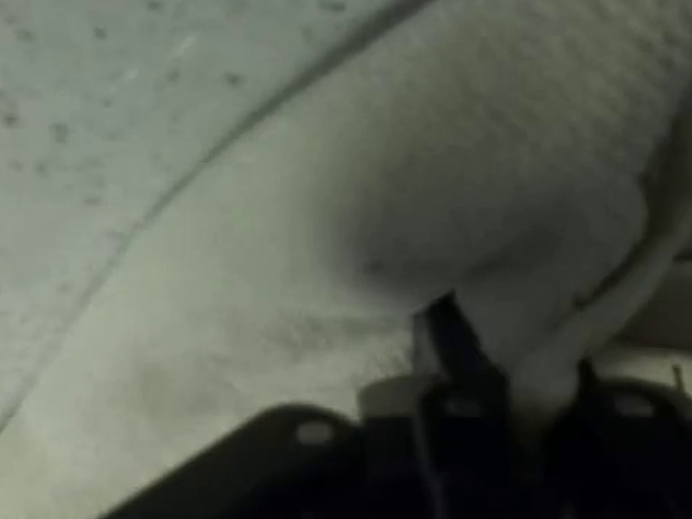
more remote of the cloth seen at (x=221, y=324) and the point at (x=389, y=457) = the cloth seen at (x=221, y=324)
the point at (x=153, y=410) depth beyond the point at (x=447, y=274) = 33 millimeters
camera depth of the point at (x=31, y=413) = 190 millimeters
